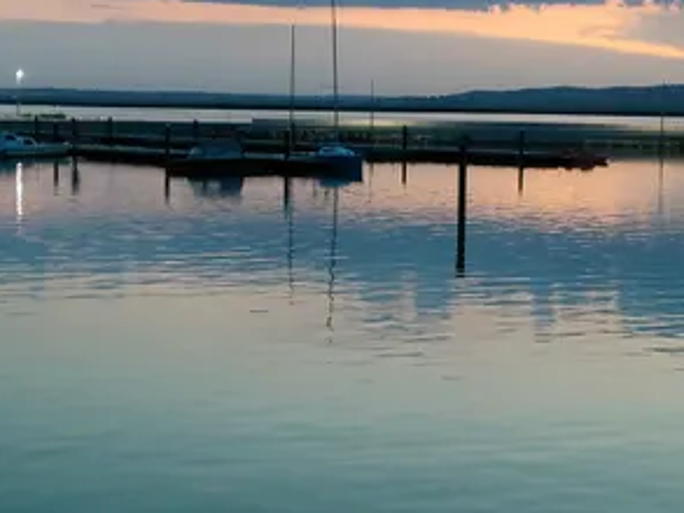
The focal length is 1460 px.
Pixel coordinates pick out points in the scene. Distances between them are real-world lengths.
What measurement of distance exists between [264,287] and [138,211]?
27076 mm

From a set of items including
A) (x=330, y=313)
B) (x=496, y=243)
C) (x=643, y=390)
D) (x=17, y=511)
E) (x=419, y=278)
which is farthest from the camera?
(x=496, y=243)

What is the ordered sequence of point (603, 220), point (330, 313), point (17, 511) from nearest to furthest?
point (17, 511) → point (330, 313) → point (603, 220)

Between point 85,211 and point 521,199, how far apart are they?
24.5 m

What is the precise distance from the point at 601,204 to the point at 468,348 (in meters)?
47.3

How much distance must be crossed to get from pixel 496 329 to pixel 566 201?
45.3m

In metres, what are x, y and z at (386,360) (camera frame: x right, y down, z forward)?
(0.85, 1.97, 27.76)

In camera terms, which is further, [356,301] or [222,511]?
[356,301]

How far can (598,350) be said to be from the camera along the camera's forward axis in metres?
29.0

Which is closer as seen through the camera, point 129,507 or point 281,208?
point 129,507

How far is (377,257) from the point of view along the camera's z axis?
157 ft

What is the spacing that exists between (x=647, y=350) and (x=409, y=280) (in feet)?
42.6

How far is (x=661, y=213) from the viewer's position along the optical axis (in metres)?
69.3

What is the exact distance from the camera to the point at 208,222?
59.8 m

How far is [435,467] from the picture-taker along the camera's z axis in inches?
767

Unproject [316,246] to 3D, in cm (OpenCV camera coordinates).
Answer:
(-89, -37, 5139)

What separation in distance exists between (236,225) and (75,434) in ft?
126

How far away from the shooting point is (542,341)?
30172mm

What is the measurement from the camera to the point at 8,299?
118 feet

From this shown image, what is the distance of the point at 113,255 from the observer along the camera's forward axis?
46.7 meters

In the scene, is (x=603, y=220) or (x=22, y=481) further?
(x=603, y=220)

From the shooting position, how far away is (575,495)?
59.4 ft

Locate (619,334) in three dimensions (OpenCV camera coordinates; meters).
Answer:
(6.02, 1.70, 31.37)
